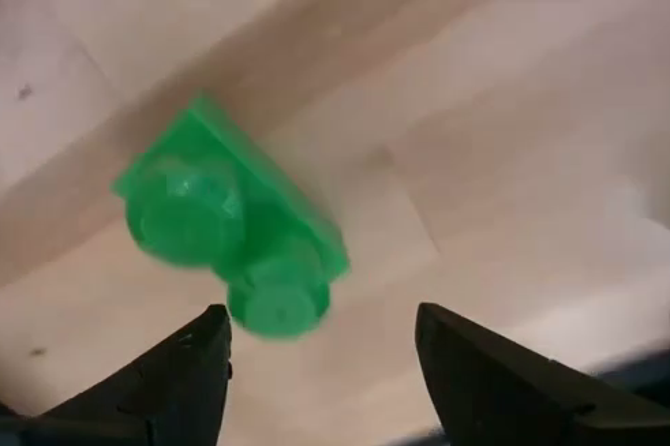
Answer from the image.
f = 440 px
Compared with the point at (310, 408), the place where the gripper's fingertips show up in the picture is higher.
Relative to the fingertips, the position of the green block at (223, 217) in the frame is higher.
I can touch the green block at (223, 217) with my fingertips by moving 24mm left, 27mm up and 6mm forward.
